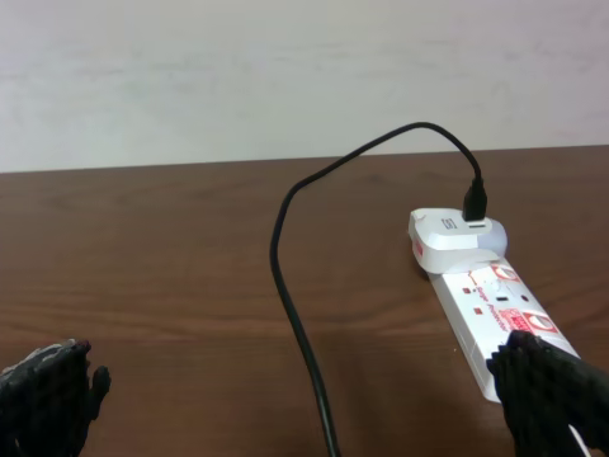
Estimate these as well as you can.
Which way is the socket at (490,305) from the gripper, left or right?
right
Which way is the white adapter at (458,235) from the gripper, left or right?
right
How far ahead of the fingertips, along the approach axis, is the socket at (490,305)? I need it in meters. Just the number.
0.180
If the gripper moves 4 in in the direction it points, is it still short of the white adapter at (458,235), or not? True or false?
true
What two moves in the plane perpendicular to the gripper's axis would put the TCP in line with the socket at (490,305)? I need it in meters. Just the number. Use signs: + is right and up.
0.152, -0.107
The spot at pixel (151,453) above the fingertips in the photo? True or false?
false
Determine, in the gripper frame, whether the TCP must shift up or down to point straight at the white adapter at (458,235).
down
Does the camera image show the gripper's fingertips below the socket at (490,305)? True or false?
true
